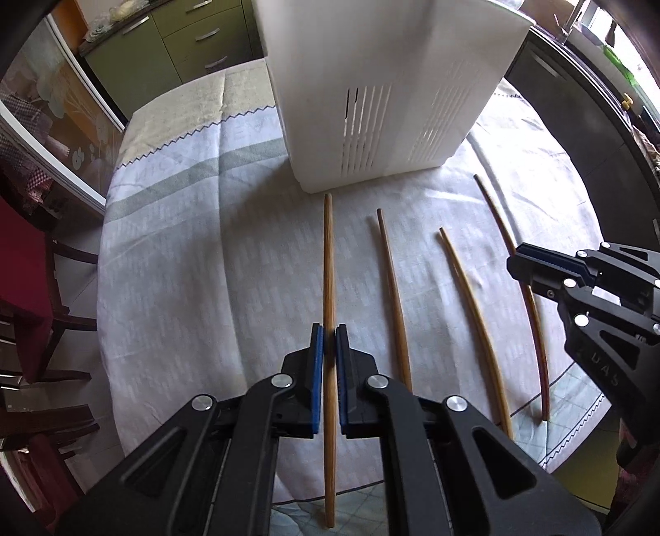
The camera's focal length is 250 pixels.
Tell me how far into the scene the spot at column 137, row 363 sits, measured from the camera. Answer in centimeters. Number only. 15.4
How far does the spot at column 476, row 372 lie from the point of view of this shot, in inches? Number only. 6.1
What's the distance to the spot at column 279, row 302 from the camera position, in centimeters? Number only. 16.8
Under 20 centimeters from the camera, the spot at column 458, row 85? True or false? True
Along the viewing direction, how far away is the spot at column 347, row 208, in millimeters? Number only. 185
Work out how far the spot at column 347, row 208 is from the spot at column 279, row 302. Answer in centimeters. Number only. 8.4
